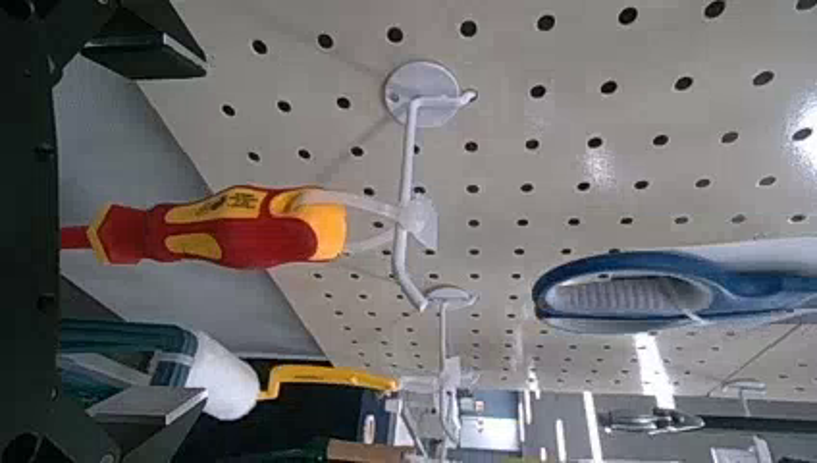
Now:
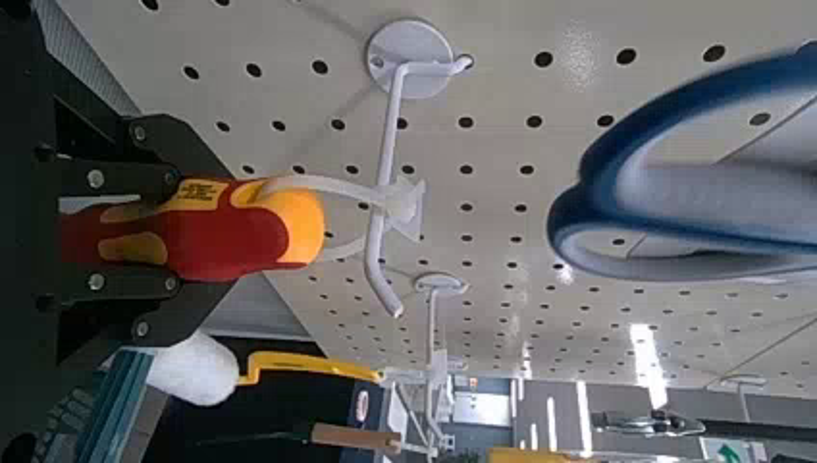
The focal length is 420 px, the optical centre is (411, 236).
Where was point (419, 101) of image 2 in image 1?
[430, 129]
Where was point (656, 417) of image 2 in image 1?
[657, 414]
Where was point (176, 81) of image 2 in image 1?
[215, 118]
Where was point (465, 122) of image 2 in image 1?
[470, 146]
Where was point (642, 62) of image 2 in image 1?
[623, 92]
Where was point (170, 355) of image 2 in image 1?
[200, 369]
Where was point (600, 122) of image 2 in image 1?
[590, 144]
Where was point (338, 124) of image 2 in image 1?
[357, 151]
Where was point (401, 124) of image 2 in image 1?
[416, 150]
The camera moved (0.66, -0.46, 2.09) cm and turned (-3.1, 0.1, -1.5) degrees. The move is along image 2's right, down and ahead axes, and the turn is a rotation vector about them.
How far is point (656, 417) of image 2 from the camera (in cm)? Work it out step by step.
Match in image 1: (657, 414)
Lens distortion: small
Without the rotation = (657, 414) rotated by (3.1, -0.1, 1.5) degrees = (646, 394)
Parallax in y = 394 - 417 = -23 px
Pixels from centre = 394 - 236 = 158 px
Depth = (focal length × move down - pixels from centre × move ahead) / parallax = (420 × (-0.46) - 158 × 2.09) / (-23) = (-193.2 - 330.22) / (-23) = -523.42 / (-23) = 22.8 cm
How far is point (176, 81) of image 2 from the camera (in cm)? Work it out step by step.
Match in image 1: (215, 118)
Lens distortion: small
Without the rotation = (215, 118) rotated by (3.1, -0.1, 1.5) degrees = (214, 88)
Parallax in x = 214 - 176 = 38 px
Pixels from centre = 214 - 411 = -197 px
Depth = (focal length × move right - pixels from centre × move ahead) / parallax = (420 × 0.66 - (-197) × 2.09) / 38 = (277.2 - (-411.73)) / 38 = 688.93 / 38 = 18.1 cm
